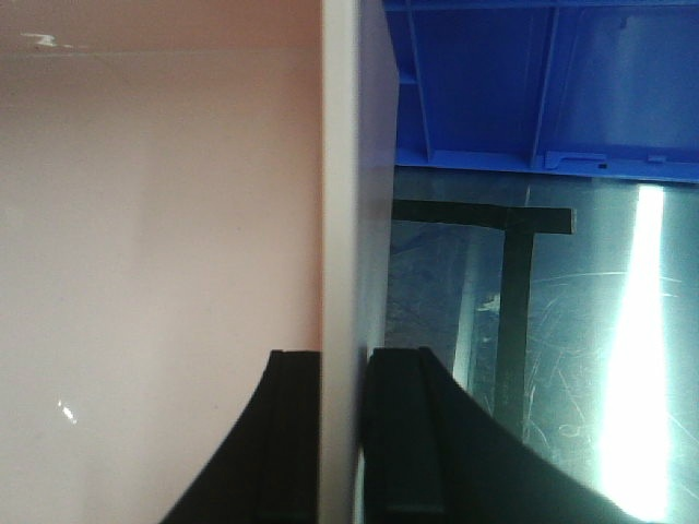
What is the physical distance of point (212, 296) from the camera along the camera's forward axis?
19.6cm

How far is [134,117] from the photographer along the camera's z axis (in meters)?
0.200

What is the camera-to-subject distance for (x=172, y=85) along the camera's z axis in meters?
0.199

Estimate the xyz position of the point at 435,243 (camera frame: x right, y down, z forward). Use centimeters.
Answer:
(5.7, 0.0, 36.5)

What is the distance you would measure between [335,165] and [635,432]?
279mm

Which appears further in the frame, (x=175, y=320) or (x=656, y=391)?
(x=656, y=391)

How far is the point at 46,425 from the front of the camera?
0.667ft

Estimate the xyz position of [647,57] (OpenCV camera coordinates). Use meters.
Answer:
(0.147, -0.093, 0.271)

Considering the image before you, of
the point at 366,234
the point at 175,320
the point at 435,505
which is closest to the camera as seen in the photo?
the point at 435,505

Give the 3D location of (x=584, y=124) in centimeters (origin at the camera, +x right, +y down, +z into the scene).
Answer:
(14.3, -7.3, 33.2)

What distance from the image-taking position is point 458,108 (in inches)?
13.17

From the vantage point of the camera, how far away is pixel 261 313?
7.66 inches

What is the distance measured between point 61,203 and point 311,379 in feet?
0.504

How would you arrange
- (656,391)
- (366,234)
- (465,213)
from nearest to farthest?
(366,234), (656,391), (465,213)

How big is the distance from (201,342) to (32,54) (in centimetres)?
12.6

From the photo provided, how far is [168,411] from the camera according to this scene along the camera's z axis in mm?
197

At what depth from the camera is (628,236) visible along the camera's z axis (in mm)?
342

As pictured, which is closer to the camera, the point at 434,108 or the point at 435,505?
the point at 435,505

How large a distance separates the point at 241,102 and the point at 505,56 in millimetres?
160

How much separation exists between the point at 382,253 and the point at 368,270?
2.61 inches

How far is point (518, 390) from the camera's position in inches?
12.24

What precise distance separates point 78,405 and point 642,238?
32.1 cm

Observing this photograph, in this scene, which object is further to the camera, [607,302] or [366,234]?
[607,302]
